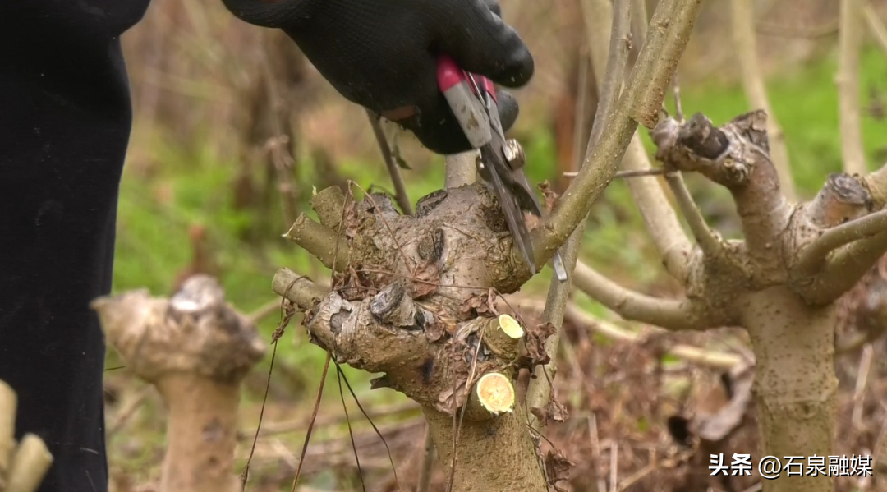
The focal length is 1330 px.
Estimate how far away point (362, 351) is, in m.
0.692
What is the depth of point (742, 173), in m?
0.827
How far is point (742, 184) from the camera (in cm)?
83.7
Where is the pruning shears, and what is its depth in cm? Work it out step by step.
Location: (494, 151)
Opposite edges: (444, 55), (560, 280)
Span in pixels = sqrt((560 - 444)^2 + (280 - 55)^2) = 253 px
Real span ≈ 13.9 cm
Distance = focal length * real span / span in pixels = 1330 * 13.9 / 253 = 73.1 cm
